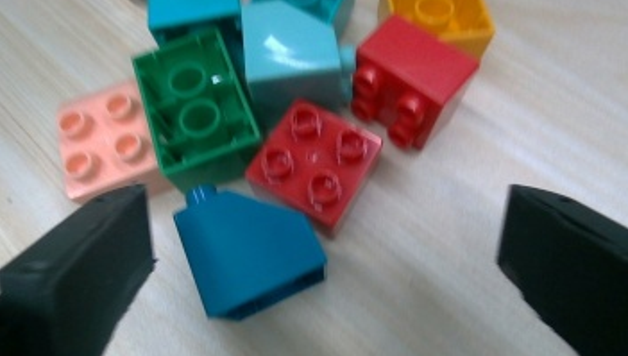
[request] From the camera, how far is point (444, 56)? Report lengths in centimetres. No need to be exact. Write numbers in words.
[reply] Twelve centimetres.
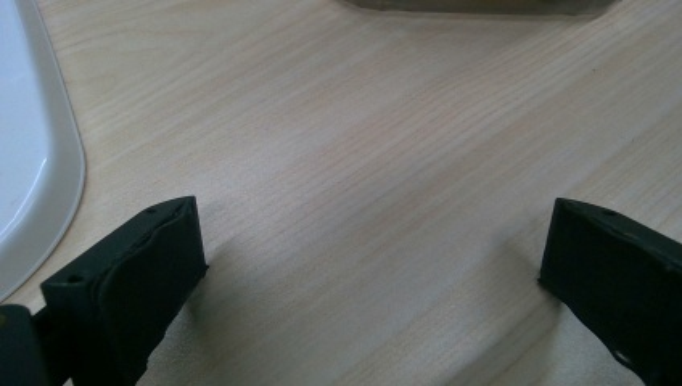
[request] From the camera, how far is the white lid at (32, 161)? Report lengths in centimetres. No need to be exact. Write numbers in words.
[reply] Eleven centimetres.
